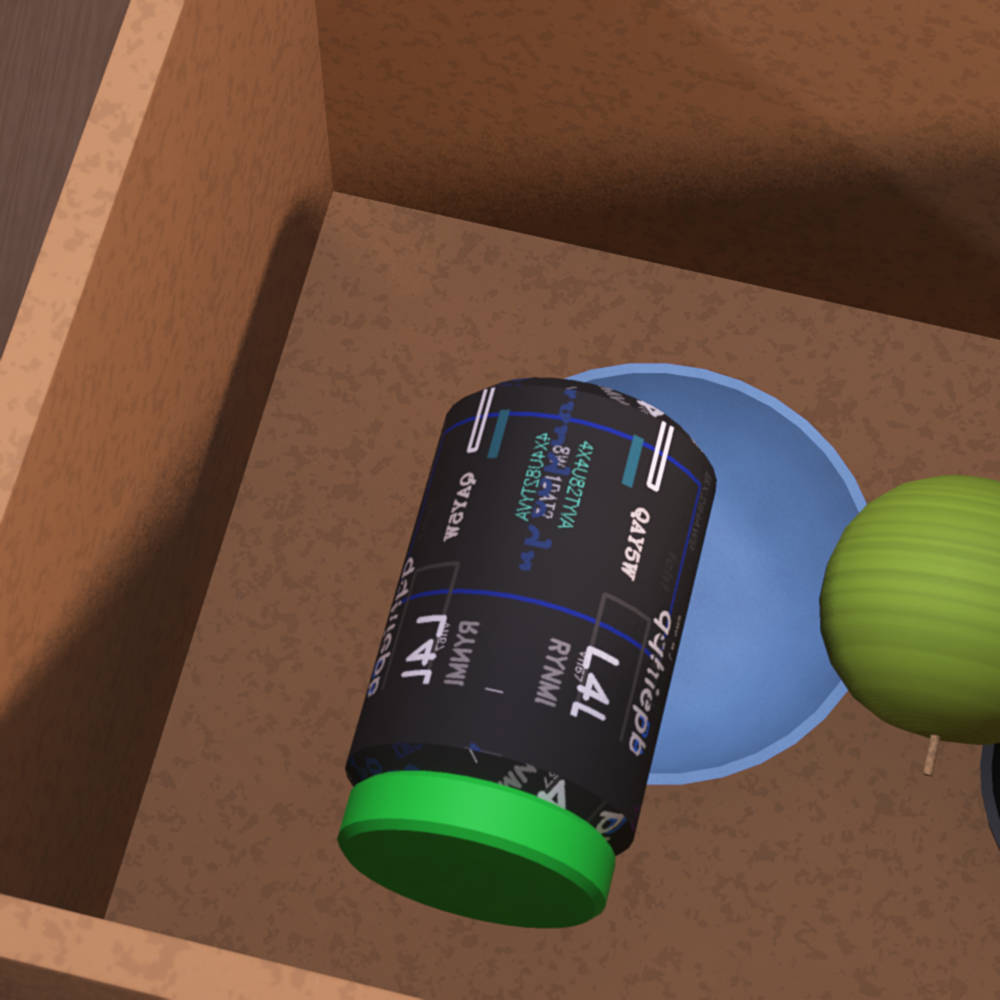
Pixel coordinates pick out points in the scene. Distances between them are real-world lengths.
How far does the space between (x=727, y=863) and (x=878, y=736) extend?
0.184 ft

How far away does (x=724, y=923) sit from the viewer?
28.26 inches

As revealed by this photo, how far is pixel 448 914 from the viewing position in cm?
71.8

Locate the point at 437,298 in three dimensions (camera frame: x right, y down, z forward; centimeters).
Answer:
(-1.8, -6.0, 79.2)

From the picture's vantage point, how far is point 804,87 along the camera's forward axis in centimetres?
69.4

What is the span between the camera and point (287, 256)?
75.8cm

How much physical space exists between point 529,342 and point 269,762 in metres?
0.148

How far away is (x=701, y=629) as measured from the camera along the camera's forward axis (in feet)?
2.450

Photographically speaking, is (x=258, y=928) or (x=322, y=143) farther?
(x=322, y=143)

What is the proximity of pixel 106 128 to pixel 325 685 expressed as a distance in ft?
0.738

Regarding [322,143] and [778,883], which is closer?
[778,883]

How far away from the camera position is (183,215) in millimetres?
621

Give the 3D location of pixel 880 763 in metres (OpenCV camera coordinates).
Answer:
(0.104, 0.072, 0.736)

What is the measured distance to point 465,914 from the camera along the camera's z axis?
2.219 feet

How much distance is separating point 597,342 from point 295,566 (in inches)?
4.41

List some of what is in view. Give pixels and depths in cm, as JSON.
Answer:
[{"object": "jar", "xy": [528, 654], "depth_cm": 63.6}]

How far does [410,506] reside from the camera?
76.5 centimetres
